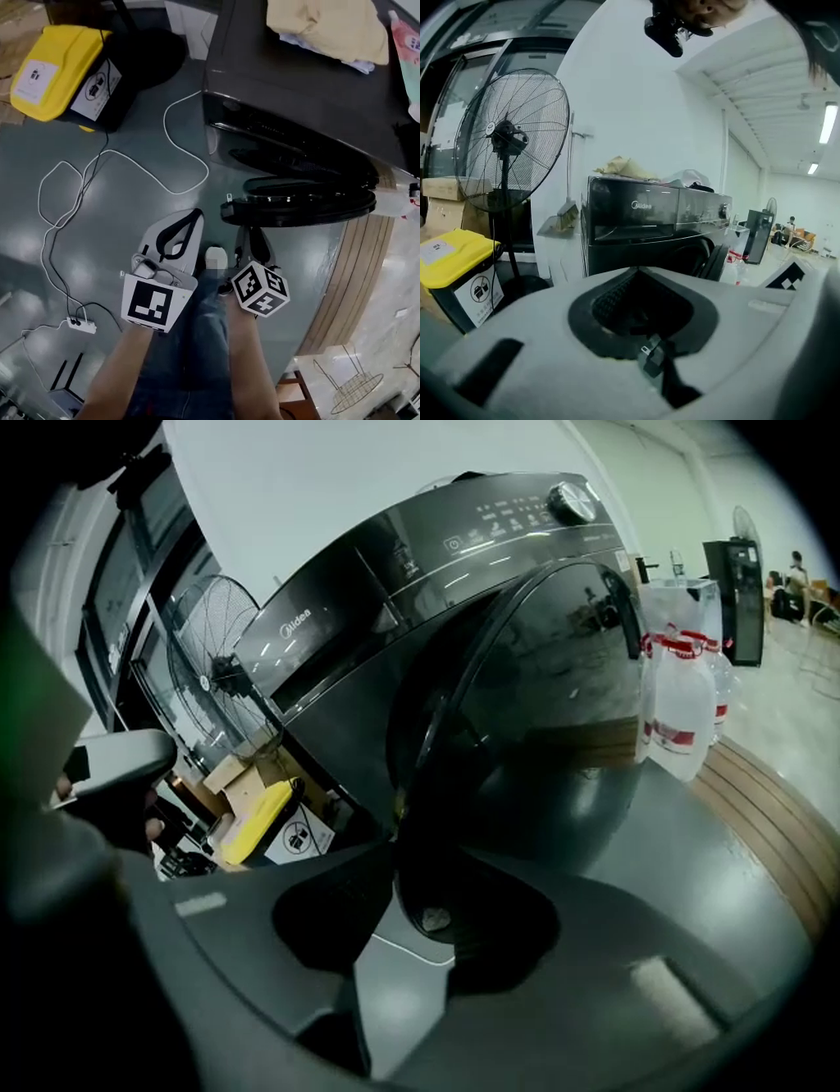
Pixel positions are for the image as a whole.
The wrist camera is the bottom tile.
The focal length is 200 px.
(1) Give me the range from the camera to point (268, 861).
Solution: 0.501 m
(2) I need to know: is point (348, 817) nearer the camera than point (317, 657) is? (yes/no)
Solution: no
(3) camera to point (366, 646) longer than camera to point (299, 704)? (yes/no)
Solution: no
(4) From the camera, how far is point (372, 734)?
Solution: 0.242 m
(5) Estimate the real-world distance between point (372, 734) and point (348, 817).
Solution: 1.147 m
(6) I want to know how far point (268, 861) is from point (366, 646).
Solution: 0.712 m
